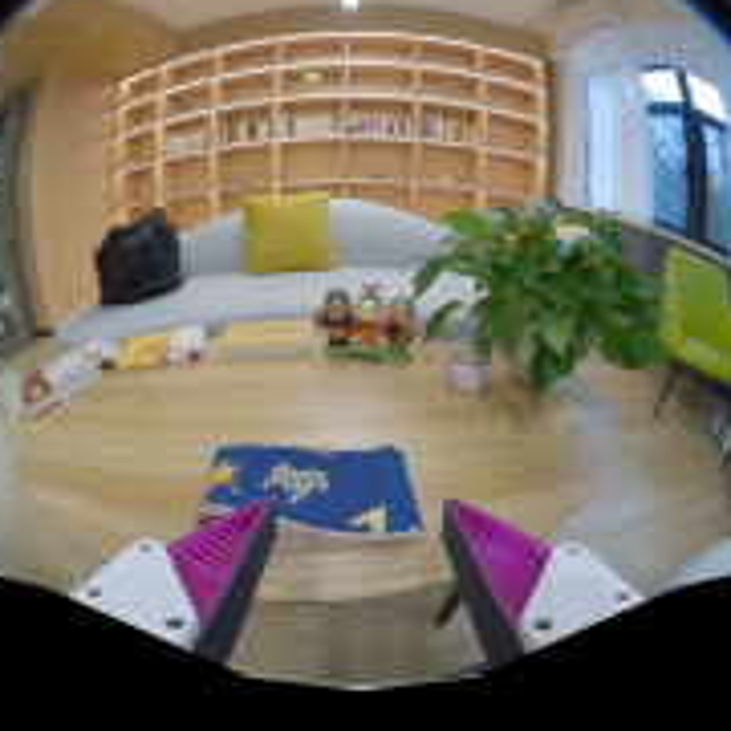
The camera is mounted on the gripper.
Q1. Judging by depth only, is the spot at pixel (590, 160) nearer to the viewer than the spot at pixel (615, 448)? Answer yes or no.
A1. no

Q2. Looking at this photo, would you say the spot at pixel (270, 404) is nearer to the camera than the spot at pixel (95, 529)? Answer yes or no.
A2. no

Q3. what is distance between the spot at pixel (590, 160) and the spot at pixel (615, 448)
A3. 119.5in

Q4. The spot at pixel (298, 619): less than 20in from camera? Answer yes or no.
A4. no

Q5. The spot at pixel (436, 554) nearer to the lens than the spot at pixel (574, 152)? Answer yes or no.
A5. yes

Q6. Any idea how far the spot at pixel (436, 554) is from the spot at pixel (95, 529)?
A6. 16.0in

